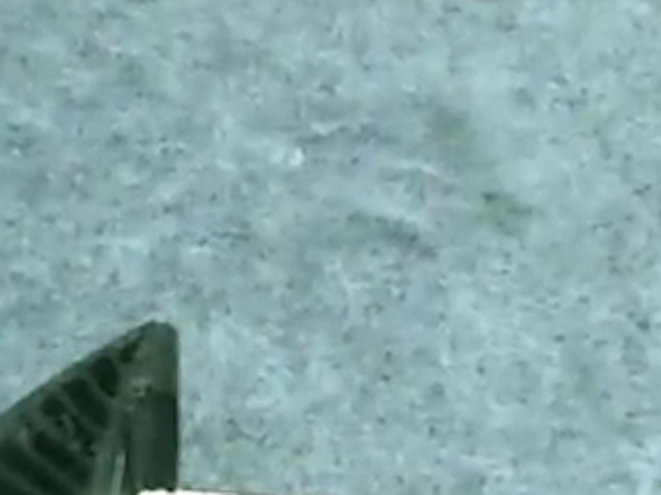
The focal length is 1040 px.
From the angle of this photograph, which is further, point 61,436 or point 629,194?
point 629,194

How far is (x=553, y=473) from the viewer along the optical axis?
0.17 meters

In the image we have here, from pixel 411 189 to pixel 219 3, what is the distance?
4.3 centimetres

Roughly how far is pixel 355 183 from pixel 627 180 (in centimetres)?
4.6

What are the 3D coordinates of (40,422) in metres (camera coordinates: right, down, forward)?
(-0.029, 0.018, 0.106)

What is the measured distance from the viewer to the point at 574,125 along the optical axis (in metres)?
0.17

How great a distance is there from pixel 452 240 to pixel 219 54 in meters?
0.05

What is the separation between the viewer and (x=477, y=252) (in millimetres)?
173

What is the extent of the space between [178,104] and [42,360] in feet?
0.15

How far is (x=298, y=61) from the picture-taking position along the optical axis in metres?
0.17

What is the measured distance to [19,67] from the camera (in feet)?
0.53

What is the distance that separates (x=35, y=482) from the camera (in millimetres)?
99

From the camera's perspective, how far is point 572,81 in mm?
175

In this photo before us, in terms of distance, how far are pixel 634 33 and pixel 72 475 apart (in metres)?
0.12

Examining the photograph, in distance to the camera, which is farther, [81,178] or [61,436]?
[81,178]

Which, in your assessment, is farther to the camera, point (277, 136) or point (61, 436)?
point (277, 136)

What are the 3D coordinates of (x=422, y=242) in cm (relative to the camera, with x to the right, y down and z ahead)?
(1.5, -0.1, 17.1)

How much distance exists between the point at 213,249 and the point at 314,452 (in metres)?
0.04

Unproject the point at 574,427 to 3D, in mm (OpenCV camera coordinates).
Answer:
(38, 28, 174)

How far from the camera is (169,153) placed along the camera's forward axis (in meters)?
0.16

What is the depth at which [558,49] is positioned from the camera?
0.17 metres
